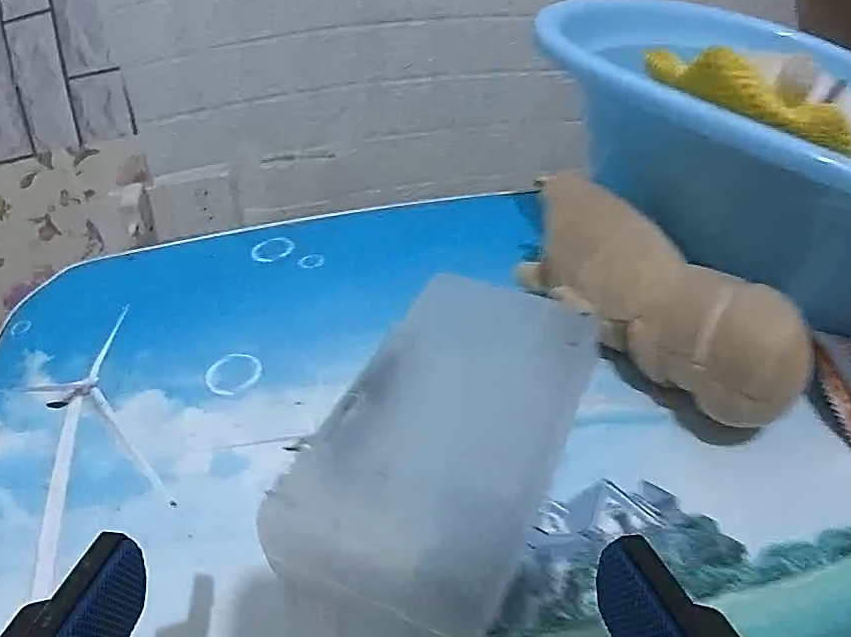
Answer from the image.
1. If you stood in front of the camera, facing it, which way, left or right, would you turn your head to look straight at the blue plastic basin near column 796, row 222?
left
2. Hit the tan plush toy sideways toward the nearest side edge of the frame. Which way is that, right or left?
right
